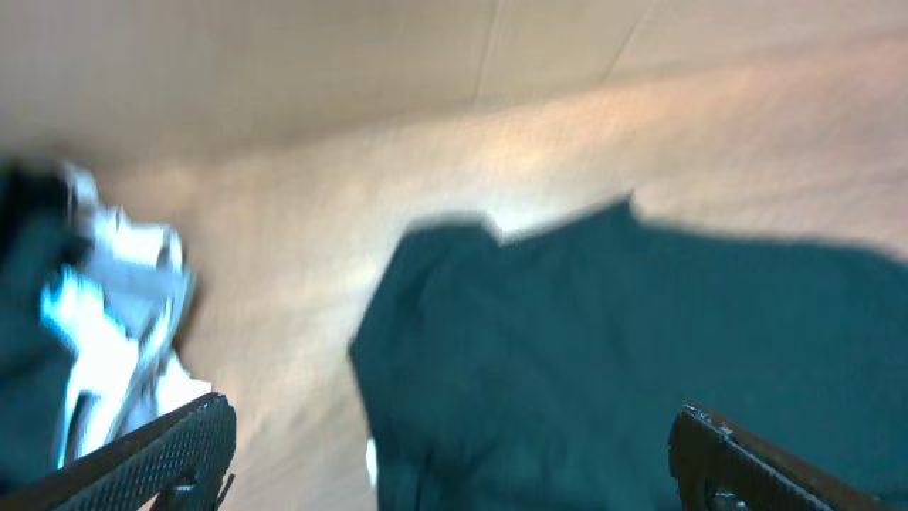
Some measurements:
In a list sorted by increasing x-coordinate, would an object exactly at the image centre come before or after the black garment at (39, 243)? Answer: after
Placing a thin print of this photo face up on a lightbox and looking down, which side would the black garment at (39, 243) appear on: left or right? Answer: left
